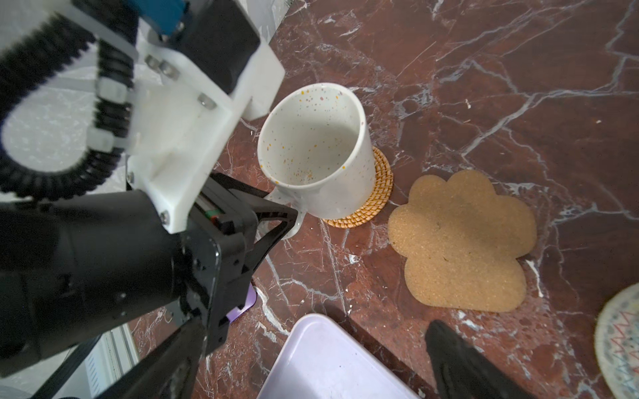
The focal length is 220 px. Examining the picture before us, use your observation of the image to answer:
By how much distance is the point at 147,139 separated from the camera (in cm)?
9.4

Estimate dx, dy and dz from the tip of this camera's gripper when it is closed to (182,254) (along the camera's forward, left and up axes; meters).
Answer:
(0.010, 0.058, 0.027)

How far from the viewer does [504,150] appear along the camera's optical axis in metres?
0.218

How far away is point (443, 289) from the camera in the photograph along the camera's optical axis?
205mm

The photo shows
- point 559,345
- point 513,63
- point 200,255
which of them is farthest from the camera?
point 513,63

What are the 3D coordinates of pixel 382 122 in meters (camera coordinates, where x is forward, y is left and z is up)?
(0.289, -0.091, 0.093)

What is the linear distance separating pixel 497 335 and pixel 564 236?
9.3 cm

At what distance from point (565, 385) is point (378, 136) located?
0.254 meters

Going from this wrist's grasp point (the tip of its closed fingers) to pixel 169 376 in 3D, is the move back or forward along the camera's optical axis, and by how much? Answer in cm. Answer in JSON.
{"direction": "back", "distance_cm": 2.1}

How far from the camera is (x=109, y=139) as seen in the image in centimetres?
7.8

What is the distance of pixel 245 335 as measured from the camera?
0.299 metres

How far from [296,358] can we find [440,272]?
178mm

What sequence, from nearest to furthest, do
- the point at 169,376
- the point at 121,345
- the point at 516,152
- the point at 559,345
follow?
1. the point at 169,376
2. the point at 559,345
3. the point at 516,152
4. the point at 121,345

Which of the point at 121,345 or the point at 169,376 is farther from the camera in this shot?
the point at 121,345

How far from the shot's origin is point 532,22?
0.237 meters

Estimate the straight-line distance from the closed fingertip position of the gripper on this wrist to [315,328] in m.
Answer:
0.179

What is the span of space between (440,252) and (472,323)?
0.191ft

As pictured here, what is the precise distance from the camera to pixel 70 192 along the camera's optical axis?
81 mm

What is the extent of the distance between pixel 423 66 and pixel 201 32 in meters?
0.289

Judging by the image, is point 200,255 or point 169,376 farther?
point 200,255

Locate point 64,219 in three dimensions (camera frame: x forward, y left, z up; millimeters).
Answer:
(81, 89, -6)

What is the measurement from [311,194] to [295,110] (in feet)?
0.274

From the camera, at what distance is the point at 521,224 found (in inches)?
7.53

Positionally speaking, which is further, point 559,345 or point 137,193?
point 559,345

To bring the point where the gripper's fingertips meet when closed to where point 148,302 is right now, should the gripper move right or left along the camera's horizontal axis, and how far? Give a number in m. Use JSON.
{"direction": "left", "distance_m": 0.070}

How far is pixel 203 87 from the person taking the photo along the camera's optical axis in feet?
0.296

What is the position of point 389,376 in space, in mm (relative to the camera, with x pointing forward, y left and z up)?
(204, -72, -149)
